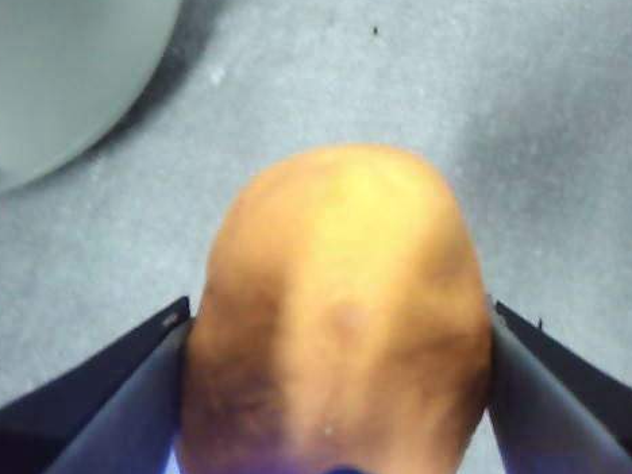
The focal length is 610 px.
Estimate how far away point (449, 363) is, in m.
0.103
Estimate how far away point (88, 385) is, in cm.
9.0
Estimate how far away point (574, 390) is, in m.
0.091
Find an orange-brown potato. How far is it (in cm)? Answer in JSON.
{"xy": [332, 320], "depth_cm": 9.4}
